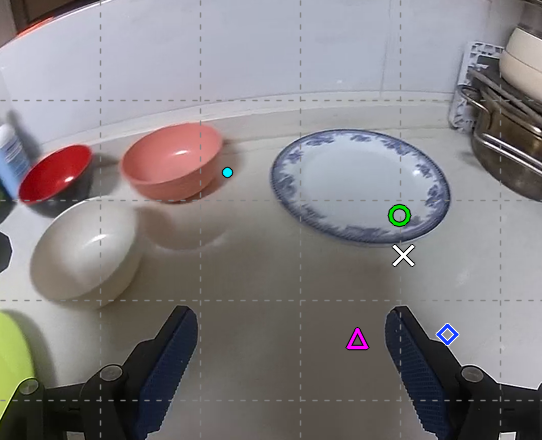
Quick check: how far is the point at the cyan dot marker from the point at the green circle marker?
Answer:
around 8.4 inches
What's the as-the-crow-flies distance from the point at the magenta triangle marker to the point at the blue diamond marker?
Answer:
around 3.1 inches
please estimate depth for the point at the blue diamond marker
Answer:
around 8.6 inches
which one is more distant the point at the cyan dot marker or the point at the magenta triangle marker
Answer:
the point at the cyan dot marker
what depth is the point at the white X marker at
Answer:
around 11.0 inches
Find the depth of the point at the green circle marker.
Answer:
around 12.4 inches
